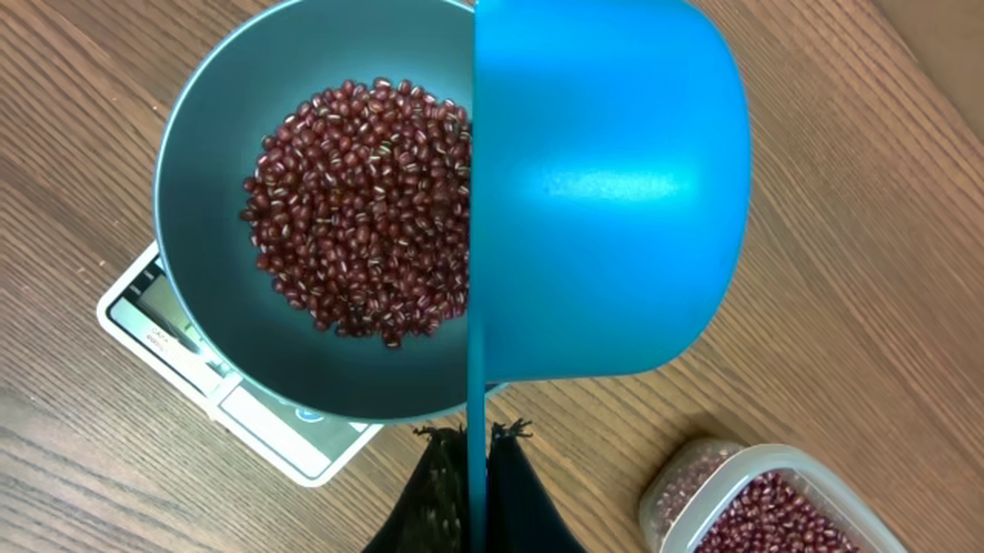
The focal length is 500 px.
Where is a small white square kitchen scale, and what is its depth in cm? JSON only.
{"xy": [162, 332], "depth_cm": 25.6}
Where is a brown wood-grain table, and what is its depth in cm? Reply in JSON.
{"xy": [861, 169], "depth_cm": 34.3}
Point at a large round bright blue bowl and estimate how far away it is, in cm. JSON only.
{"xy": [194, 183], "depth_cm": 19.2}
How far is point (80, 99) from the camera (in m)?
0.26
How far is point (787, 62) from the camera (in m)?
0.33
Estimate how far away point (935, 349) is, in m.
0.36
